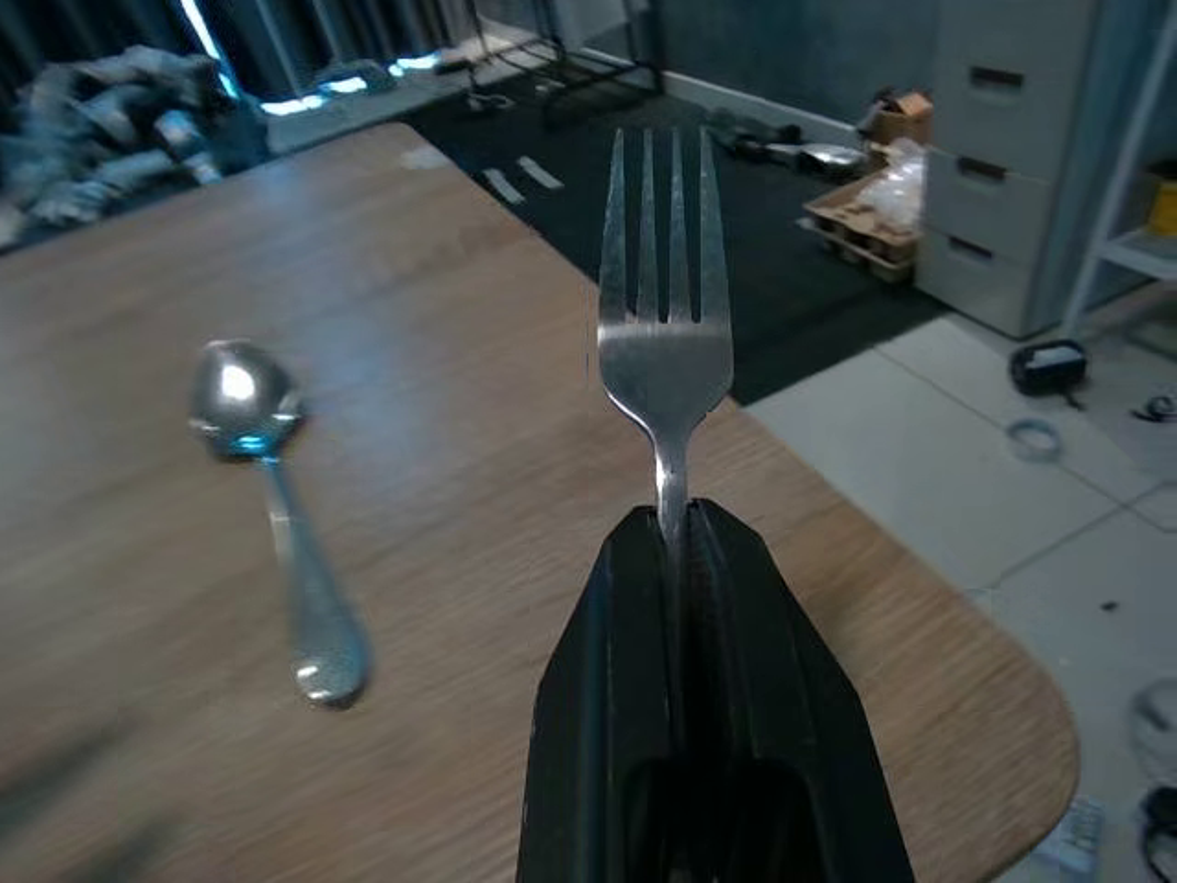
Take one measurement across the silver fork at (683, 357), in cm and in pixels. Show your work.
Physical span ≈ 2.2 cm
Opposite edges: (600, 357), (731, 357)
Span in pixels = 731 − 600 = 131 px
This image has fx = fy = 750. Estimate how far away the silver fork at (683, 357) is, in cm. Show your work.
Distance = focal length × physical span / span in pixels = 750 × 2.2 / 131 = 12.6 cm
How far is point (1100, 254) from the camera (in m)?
1.066
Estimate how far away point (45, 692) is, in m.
0.221
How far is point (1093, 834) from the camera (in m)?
0.711
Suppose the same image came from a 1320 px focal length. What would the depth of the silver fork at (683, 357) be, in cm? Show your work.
Distance = focal length × physical span / span in pixels = 1320 × 2.2 / 131 = 22.2 cm
